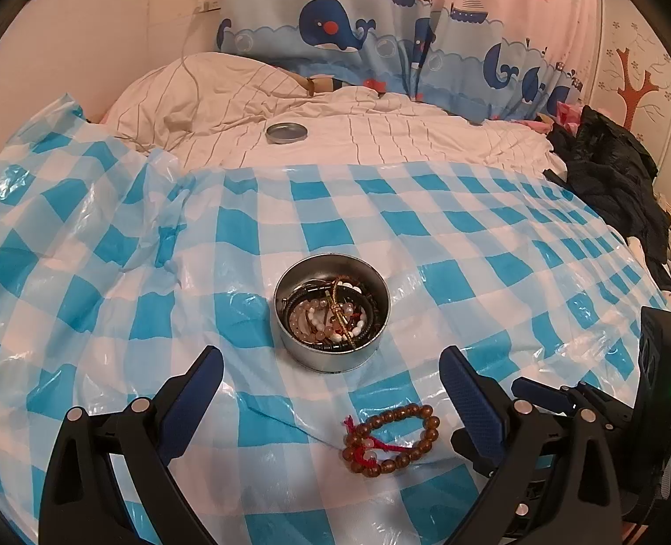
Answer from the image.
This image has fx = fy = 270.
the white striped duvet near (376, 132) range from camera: 63.7 centimeters
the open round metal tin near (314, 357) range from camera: 20.2 centimeters
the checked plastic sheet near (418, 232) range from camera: 34.8 centimeters
